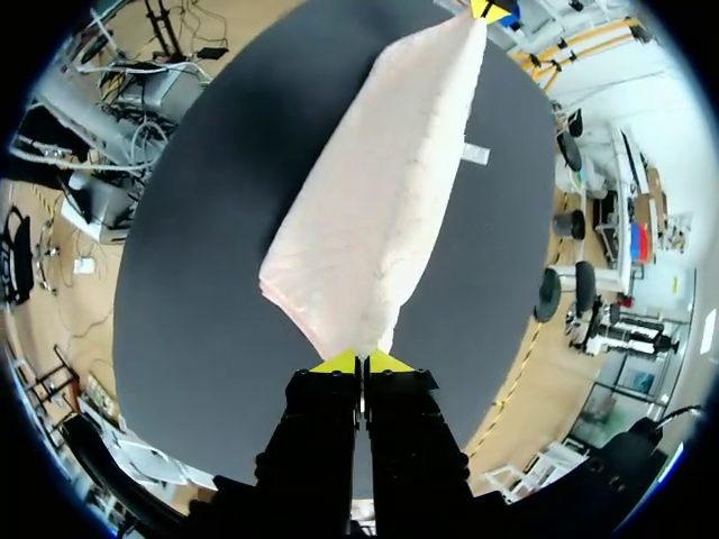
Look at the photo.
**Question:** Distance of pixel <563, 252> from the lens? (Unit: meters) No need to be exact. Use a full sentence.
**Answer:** From where the picture was taken, pixel <563, 252> is about 1.5 m away.

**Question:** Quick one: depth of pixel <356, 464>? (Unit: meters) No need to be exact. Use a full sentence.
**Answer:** From the viewpoint of this photo, pixel <356, 464> is 0.3 m away.

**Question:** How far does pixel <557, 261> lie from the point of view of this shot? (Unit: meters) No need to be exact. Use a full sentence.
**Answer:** The distance between the lens and pixel <557, 261> is 1.5 m.

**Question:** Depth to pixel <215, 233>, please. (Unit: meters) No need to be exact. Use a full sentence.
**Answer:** The image puts pixel <215, 233> at a depth of 0.2 m.

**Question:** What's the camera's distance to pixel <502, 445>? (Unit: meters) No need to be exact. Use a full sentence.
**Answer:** Relative to the camera, pixel <502, 445> sits at a depth of 1.5 m.

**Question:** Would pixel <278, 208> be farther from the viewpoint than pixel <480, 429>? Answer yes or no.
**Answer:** No

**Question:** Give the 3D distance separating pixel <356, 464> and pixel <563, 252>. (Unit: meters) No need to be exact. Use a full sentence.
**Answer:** As the crow flies, pixel <356, 464> to pixel <563, 252> is 2.1 m.

